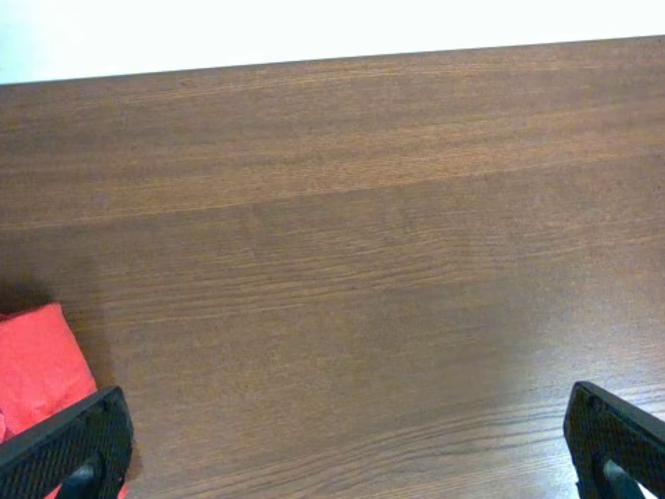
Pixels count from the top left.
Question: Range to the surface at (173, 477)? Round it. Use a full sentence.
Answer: The surface at (173, 477) appears at a camera distance of 39 cm.

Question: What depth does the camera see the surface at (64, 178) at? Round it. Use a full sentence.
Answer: From where the picture was taken, the surface at (64, 178) is about 43 cm away.

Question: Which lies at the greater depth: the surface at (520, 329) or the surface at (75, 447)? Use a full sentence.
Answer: Comparing how far the surface at (520, 329) and the surface at (75, 447) are from the camera, the farther is the surface at (520, 329).

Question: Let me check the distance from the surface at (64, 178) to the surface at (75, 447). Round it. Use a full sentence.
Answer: The surface at (64, 178) and the surface at (75, 447) sit about 42 cm from each other.

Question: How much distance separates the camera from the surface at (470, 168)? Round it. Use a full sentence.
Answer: The picture puts the surface at (470, 168) at a depth of 47 cm.

